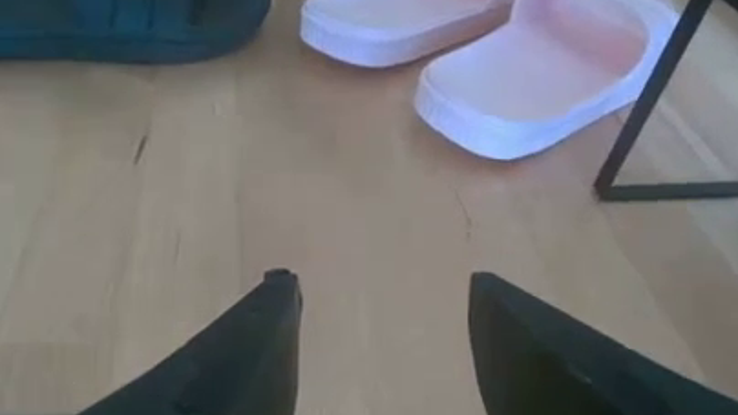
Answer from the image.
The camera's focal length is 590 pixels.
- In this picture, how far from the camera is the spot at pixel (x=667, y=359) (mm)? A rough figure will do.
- 251 mm
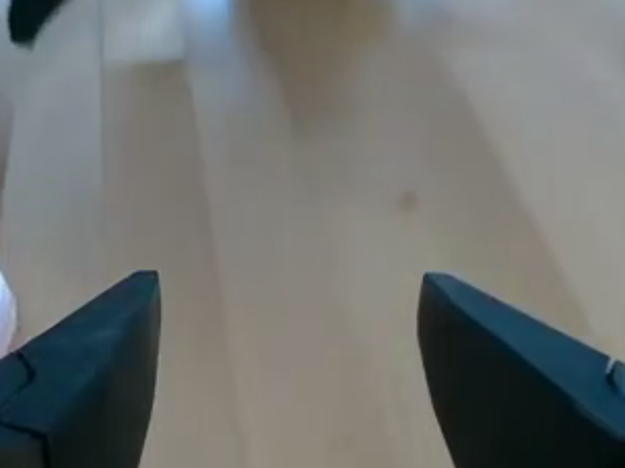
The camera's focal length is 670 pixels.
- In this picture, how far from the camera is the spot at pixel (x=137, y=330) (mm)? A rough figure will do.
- 83 mm
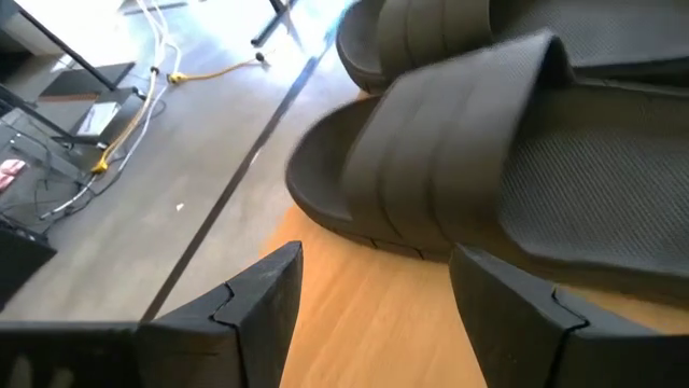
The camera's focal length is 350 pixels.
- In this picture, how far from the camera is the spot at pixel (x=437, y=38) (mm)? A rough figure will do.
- 187 mm
